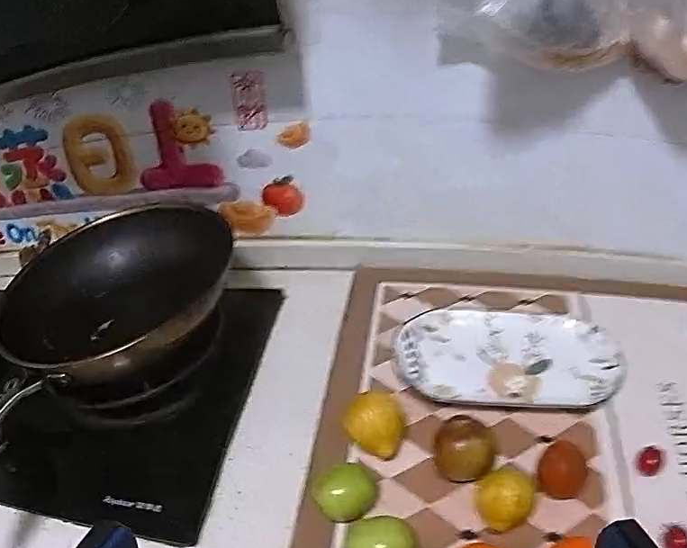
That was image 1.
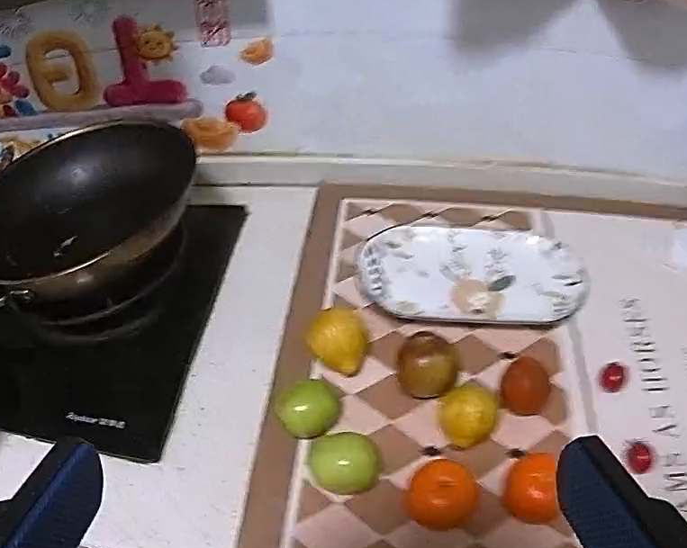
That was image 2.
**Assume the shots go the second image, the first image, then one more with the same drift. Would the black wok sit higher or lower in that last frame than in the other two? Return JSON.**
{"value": "lower"}

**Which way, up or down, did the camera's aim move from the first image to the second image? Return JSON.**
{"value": "down"}

